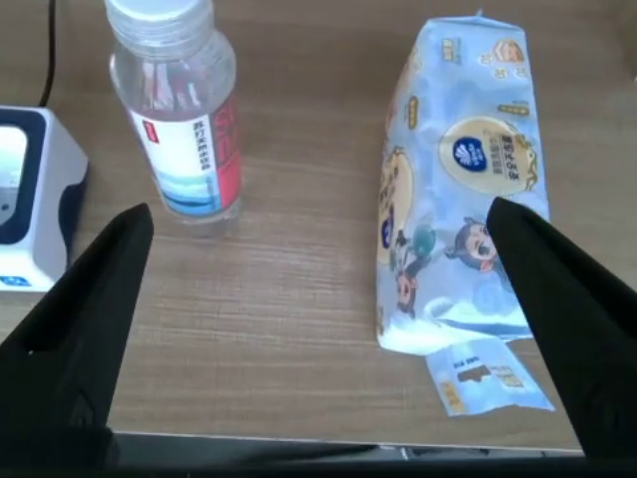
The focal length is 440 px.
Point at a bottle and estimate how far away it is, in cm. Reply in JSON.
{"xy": [171, 67], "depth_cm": 18.4}
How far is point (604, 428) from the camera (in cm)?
7.9
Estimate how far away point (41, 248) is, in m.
0.279
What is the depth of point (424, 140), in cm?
28.6
